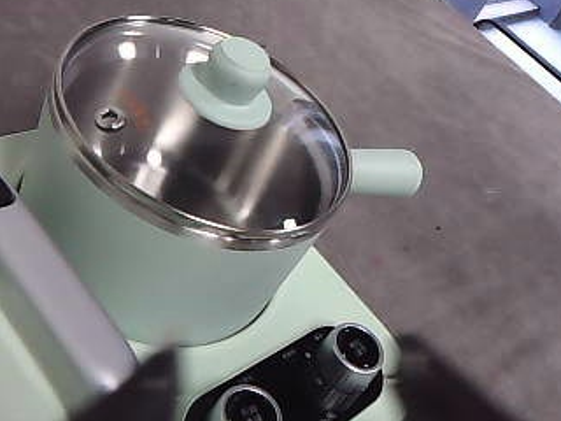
Which of these two is further from the camera: the spot at pixel (474, 81), the lid near (156, 137)?
Options: the spot at pixel (474, 81) | the lid near (156, 137)
Answer:
the spot at pixel (474, 81)
Give me the depth of the spot at pixel (35, 228).
Options: 8.0 centimetres | 67.2 centimetres | 33.0 centimetres | 16.2 centimetres
Answer:
33.0 centimetres
What's the camera depth reading for the spot at pixel (312, 235)?
Options: 173.9 centimetres | 18.1 centimetres | 81.7 centimetres | 38.4 centimetres
Answer:
38.4 centimetres
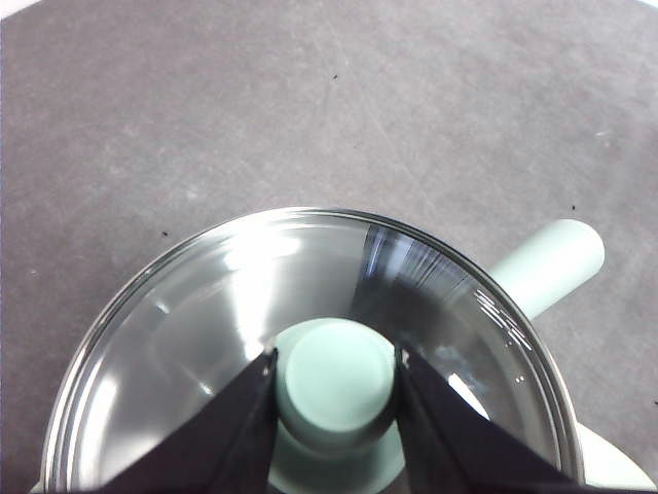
Which of these two is further from the camera: the spot at pixel (181, 358), the spot at pixel (174, 178)?
Options: the spot at pixel (174, 178) | the spot at pixel (181, 358)
Answer:
the spot at pixel (174, 178)
Give me the depth of the spot at pixel (597, 32).
Options: 257.1 centimetres | 563.0 centimetres | 117.4 centimetres | 53.6 centimetres
Answer:
53.6 centimetres
What's the camera depth reading for the spot at pixel (508, 319)?
Options: 16.2 centimetres | 33.5 centimetres
Answer:
16.2 centimetres
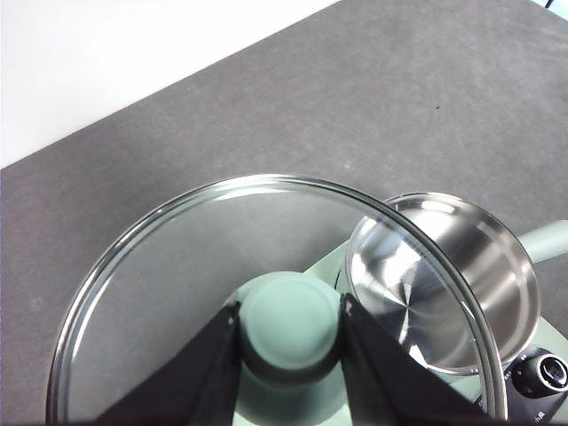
Which of these two is further from the camera: the spot at pixel (501, 74), the spot at pixel (479, 240)?
Options: the spot at pixel (501, 74) | the spot at pixel (479, 240)
Answer:
the spot at pixel (501, 74)
Give me the depth of the spot at pixel (198, 270).
Options: 41.5 centimetres | 24.5 centimetres
Answer:
41.5 centimetres
What's the camera depth reading for the spot at pixel (292, 133)?
Options: 33.0 centimetres | 58.4 centimetres | 182.8 centimetres | 103.3 centimetres
Answer:
58.4 centimetres
